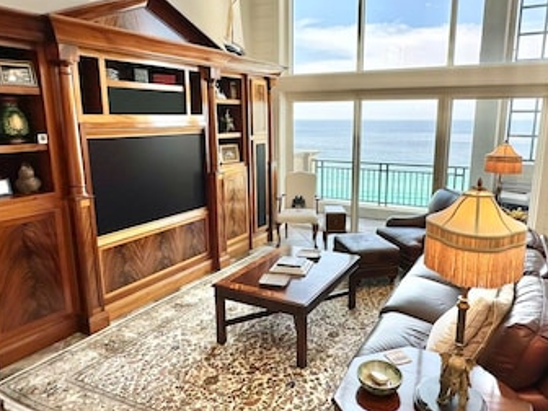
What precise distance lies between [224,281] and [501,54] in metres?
3.75

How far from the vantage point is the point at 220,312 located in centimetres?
287

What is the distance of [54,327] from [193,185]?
1658 mm

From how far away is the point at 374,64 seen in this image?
4986 millimetres

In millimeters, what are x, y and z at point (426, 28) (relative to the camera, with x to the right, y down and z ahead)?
(1763, -2034, 4636)

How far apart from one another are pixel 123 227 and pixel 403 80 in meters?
3.46

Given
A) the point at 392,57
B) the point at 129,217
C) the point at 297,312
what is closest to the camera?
the point at 297,312

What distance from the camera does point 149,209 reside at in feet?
11.8

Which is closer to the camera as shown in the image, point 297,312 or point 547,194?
point 297,312

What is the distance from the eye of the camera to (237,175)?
460cm

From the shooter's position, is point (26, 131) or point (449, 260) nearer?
point (449, 260)

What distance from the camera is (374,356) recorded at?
6.15 feet

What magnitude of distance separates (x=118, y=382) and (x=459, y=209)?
2254mm

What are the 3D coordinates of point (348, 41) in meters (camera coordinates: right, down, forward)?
(0.94, -2.05, 5.11)

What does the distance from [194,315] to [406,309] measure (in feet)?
5.56

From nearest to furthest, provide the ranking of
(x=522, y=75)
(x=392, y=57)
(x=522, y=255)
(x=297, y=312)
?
(x=522, y=255) < (x=297, y=312) < (x=522, y=75) < (x=392, y=57)

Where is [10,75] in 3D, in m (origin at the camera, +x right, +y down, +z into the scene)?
(-1.64, -0.81, 2.67)

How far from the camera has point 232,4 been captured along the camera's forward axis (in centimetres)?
454

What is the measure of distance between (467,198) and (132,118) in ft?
9.02

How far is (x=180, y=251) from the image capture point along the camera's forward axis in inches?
156

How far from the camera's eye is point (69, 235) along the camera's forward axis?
303 centimetres

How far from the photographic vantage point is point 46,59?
2774 millimetres

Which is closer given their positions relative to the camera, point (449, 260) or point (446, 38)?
point (449, 260)
